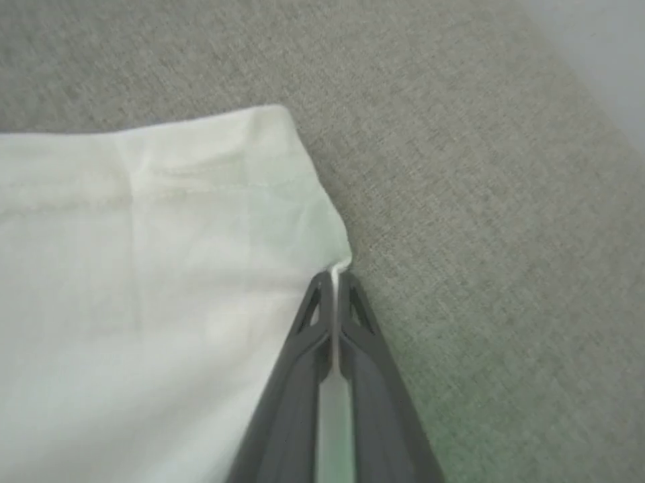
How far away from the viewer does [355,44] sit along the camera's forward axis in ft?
0.409

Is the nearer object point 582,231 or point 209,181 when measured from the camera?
point 209,181

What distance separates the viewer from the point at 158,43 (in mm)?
109

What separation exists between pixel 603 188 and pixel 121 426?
0.654ft

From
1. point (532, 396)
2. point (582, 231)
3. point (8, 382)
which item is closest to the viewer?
point (8, 382)

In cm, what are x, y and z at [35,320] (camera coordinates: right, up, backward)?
(-7.5, -2.1, -8.7)

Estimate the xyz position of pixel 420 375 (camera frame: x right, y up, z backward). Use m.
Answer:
(0.031, -0.043, -0.105)

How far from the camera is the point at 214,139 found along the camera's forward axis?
0.100 m

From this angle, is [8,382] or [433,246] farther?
[433,246]

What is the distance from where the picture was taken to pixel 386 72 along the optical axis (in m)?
0.125

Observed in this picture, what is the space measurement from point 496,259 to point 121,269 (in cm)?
12.2

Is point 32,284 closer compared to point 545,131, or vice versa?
point 32,284

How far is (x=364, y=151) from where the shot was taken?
116 mm

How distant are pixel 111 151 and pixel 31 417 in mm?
72

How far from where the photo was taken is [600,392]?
0.387 ft

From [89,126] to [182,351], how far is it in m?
0.073

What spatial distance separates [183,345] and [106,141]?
0.208ft

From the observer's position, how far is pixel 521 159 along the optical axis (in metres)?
0.132

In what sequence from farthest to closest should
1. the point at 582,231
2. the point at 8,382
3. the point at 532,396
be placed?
the point at 582,231
the point at 532,396
the point at 8,382

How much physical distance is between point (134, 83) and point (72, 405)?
94mm

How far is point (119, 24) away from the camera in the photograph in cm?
10.8

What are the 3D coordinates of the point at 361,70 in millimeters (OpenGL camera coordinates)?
(15, 64, -123)

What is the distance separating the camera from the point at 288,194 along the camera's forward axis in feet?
0.337
